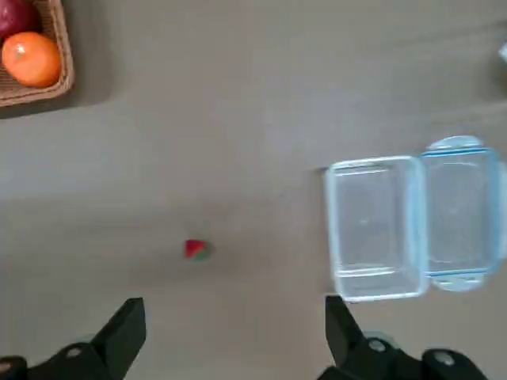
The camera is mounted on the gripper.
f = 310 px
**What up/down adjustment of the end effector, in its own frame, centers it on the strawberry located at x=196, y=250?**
7.7 cm down.

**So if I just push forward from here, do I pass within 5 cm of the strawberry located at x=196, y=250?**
No.

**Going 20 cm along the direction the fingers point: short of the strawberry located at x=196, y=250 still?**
Yes.

